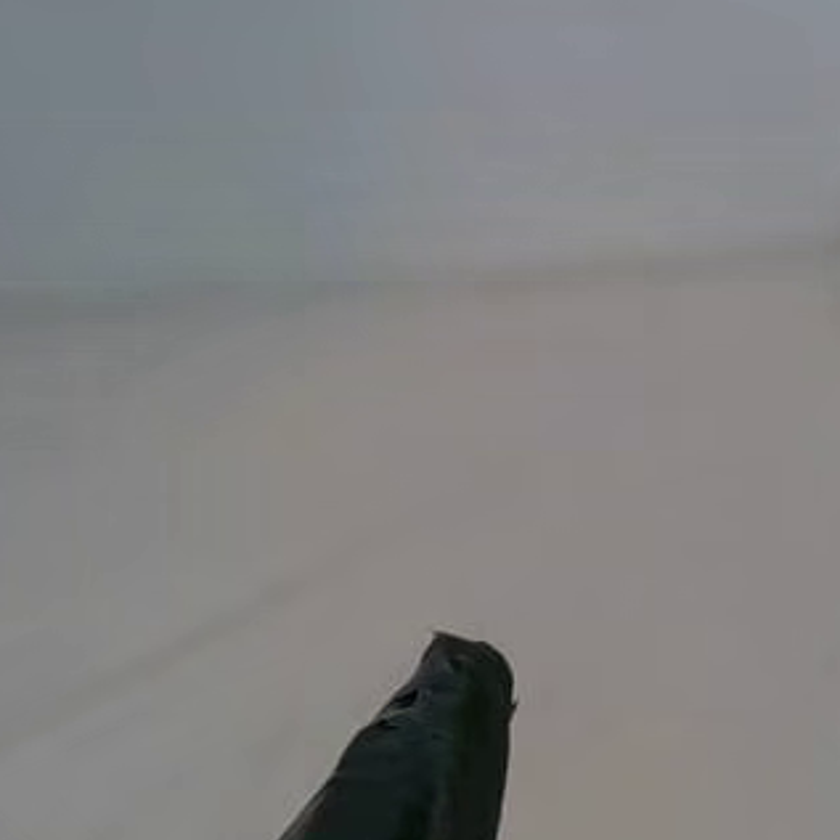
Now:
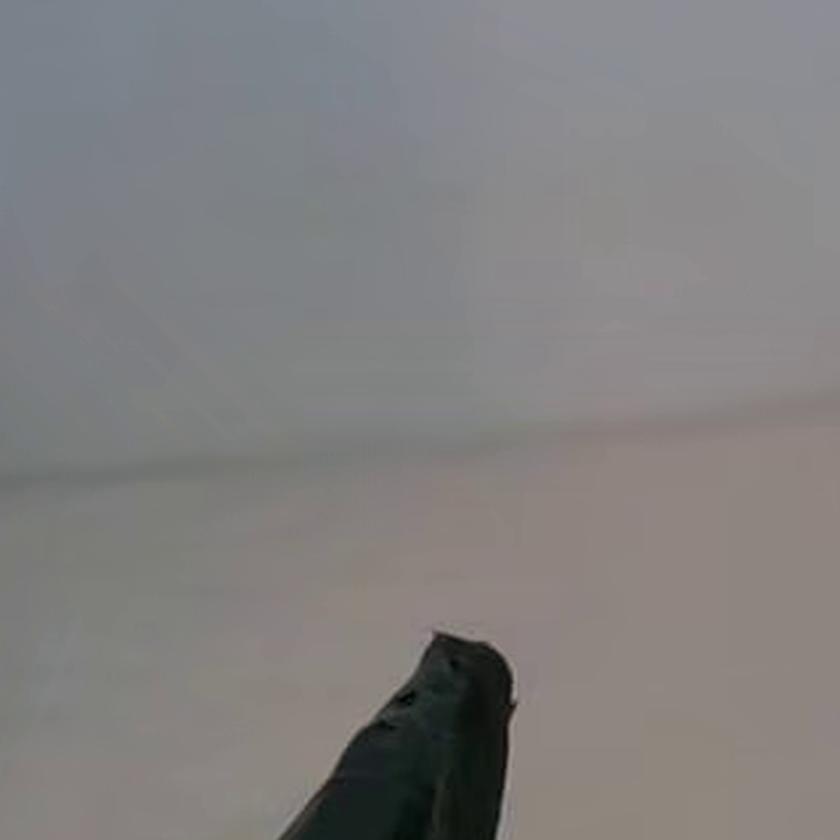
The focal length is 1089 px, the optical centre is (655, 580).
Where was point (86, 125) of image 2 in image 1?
out of view
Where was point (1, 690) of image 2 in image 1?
out of view
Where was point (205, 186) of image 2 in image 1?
out of view
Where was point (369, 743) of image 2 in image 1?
on the gripper
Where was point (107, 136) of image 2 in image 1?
out of view
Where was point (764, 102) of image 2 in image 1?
out of view
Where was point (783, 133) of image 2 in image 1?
out of view
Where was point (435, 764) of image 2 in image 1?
on the gripper
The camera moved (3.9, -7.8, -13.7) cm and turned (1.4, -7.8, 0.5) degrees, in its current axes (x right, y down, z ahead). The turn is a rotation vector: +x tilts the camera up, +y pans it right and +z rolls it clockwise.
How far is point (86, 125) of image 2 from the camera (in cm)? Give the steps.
In image 1: out of view, so can't triangulate
Depth ≈ 84.8 cm
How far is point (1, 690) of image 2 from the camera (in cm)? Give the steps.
In image 1: out of view, so can't triangulate
Depth ≈ 81.6 cm
